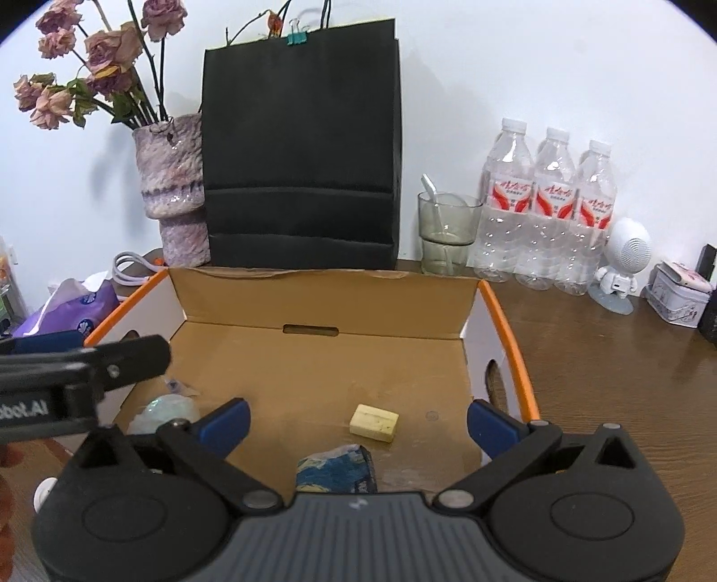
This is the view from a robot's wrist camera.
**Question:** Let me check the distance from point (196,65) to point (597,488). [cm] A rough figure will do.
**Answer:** 64 centimeters

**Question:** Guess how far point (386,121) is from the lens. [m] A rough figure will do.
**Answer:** 0.29 meters

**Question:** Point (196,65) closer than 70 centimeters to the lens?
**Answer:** yes

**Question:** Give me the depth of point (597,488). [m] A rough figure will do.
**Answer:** 0.05 meters

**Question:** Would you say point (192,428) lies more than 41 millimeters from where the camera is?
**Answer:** yes

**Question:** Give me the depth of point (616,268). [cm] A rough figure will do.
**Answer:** 37 centimeters

